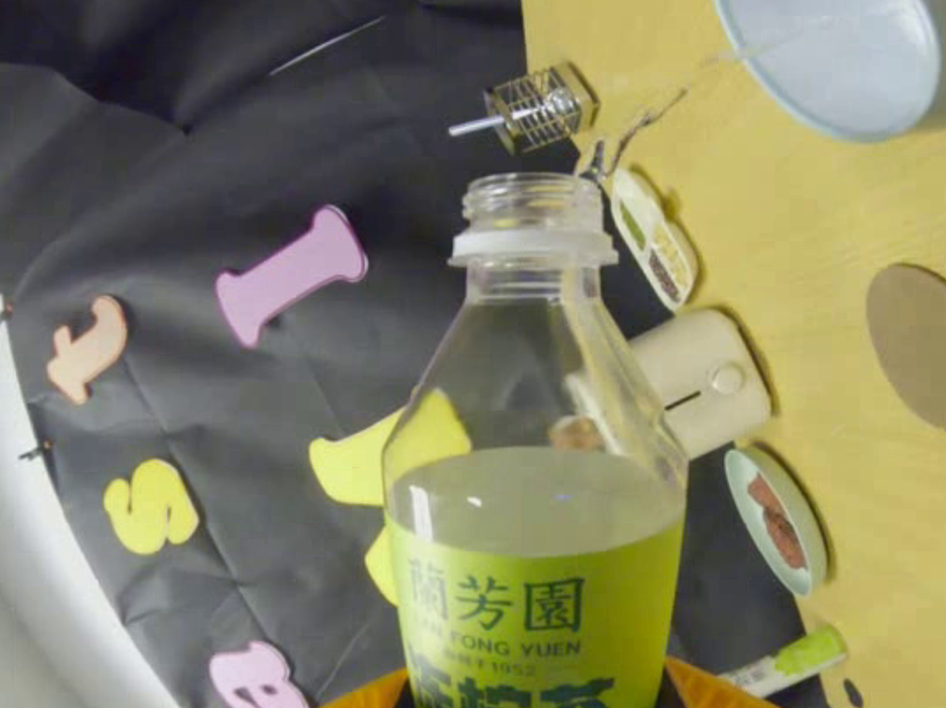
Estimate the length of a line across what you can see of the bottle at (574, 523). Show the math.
Physical size ≈ 4.9 cm
Endpoints: (390, 523), (680, 523)
Size in pixels = 680 − 390 = 290 px
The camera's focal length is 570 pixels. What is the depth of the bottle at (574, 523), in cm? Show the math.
Distance from the camera = focal length × physical size ÷ size in pixels = 570 × 4.9 ÷ 290 = 9.6 cm
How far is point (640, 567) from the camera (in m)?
0.091
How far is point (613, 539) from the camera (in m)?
0.088
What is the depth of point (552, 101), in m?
0.507
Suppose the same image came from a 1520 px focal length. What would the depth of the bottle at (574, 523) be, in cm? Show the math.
Distance from the camera = focal length × physical size ÷ size in pixels = 1520 × 4.9 ÷ 290 = 25.7 cm
